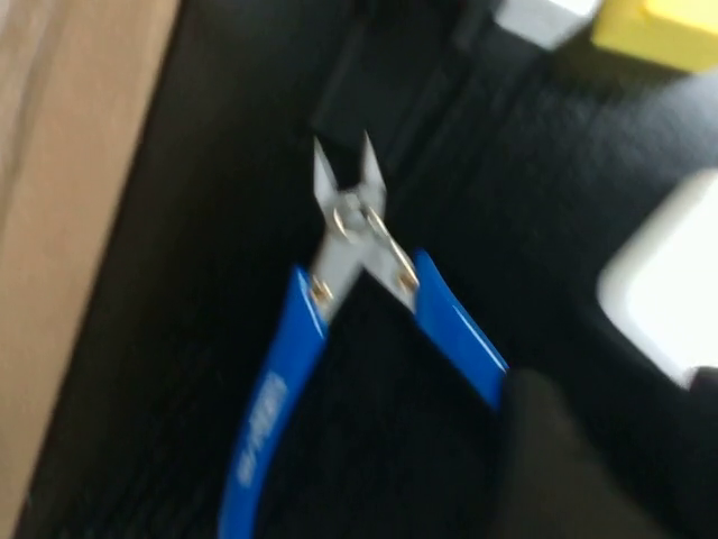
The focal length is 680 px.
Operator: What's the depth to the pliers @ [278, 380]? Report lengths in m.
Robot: About 0.194 meters.
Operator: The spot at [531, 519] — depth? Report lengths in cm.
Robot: The camera is 6.6 centimeters from the spot at [531, 519].
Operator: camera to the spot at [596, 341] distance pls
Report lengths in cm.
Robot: Depth: 19.9 centimeters.
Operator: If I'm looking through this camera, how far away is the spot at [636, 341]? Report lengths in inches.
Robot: About 7.8 inches from the camera.
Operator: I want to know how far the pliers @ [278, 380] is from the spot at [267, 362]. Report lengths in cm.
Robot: I'd say 0.7 centimeters.
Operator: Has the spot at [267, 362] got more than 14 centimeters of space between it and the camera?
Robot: yes
